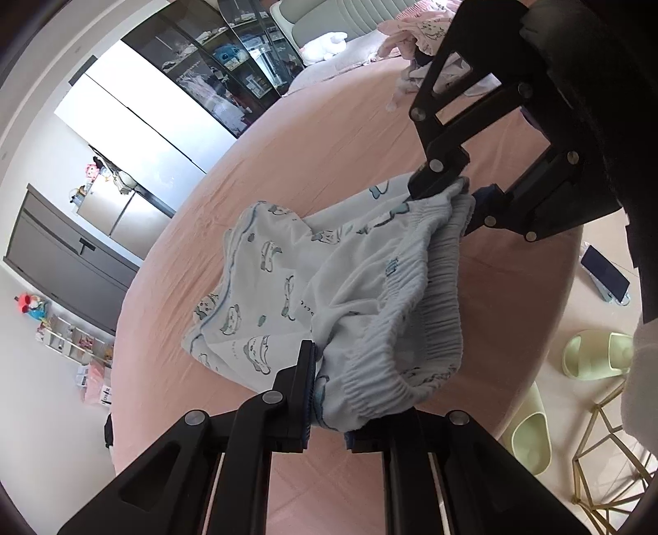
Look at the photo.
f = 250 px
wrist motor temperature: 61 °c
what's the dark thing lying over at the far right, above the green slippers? a smartphone
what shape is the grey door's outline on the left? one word rectangular
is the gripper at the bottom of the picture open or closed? partly open
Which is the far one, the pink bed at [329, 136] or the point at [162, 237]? The point at [162, 237]
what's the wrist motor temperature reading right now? 61 °c
